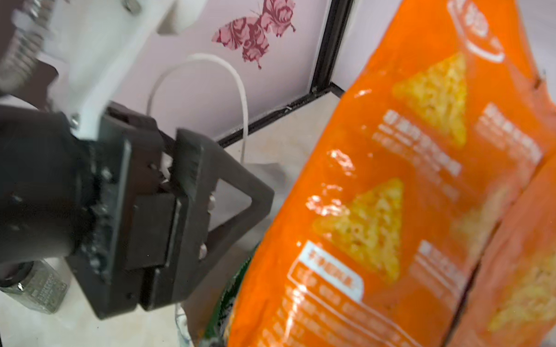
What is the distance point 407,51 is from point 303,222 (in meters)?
0.046

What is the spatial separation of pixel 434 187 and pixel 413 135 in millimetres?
13

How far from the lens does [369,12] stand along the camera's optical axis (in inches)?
24.94

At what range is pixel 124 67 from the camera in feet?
0.349

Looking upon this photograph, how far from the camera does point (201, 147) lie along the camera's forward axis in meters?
0.112

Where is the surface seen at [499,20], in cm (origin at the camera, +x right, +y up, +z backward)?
(5.4, 3.6, -8.9)

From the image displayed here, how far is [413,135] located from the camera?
0.262 ft

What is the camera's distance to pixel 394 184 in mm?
78

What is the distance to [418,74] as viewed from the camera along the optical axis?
81 mm

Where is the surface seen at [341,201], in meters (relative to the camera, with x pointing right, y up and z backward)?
(0.014, -0.006, -0.075)

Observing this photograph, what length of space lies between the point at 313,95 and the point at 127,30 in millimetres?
640

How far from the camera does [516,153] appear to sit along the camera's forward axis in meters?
0.095

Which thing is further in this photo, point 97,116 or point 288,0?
point 288,0

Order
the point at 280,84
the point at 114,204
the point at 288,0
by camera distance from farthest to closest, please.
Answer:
the point at 280,84 > the point at 288,0 > the point at 114,204

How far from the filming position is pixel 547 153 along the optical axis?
0.330 ft

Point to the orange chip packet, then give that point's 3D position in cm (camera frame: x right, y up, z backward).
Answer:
(420,228), at (3.3, -1.2, -8.1)

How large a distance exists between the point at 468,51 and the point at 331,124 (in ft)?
0.121

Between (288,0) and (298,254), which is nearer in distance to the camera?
(298,254)
